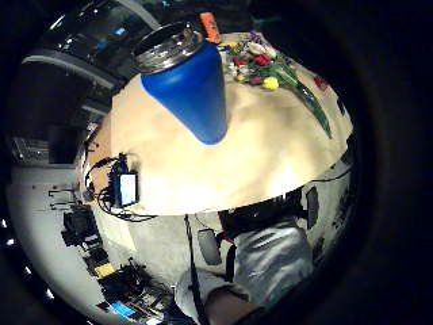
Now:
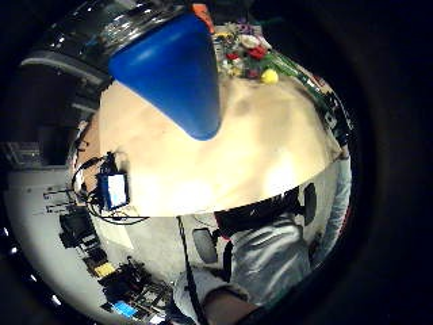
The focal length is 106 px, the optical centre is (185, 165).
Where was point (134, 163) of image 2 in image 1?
[145, 164]
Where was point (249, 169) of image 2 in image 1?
[253, 172]
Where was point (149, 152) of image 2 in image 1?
[160, 154]
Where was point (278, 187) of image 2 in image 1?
[280, 187]
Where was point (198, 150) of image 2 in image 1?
[206, 154]
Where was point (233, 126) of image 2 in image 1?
[238, 131]
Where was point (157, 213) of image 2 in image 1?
[166, 211]
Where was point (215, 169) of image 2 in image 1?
[222, 171]
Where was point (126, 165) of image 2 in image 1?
[137, 166]
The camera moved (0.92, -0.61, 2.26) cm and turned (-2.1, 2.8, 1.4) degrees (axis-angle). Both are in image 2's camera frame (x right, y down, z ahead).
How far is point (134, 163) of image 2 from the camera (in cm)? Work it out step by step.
In image 1: (145, 164)
Lens distortion: small
Without the rotation = (145, 164) rotated by (2.1, -2.8, -1.4) degrees = (139, 161)
Shift in x = 139 - 134 = 5 px, too small to triangulate
Depth ≈ 30.9 cm
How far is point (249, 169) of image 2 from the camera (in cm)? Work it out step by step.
In image 1: (253, 172)
Lens distortion: too large to triangulate
Depth ≈ 20.0 cm
